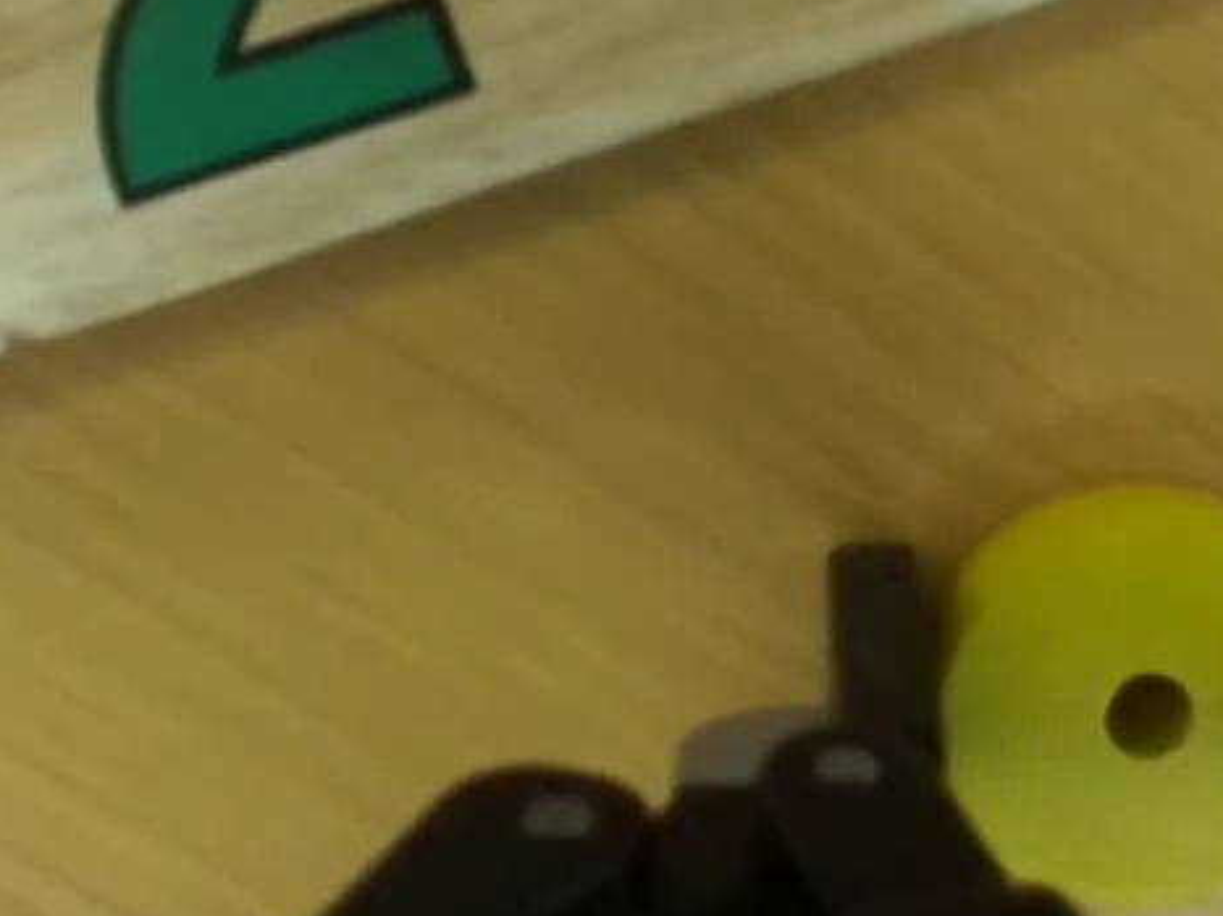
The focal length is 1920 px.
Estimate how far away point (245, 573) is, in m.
0.165
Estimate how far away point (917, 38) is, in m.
0.145
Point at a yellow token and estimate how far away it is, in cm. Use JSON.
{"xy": [1145, 678], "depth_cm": 16.3}
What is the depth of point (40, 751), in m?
0.169
